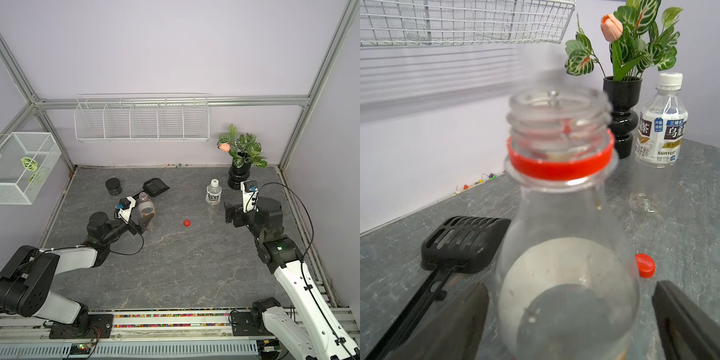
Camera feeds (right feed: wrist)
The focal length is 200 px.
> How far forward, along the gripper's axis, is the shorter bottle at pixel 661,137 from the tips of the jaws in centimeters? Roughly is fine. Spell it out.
Twenty-three centimetres
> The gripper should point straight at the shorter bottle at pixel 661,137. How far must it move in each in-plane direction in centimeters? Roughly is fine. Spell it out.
Right: fourteen centimetres; up: zero centimetres
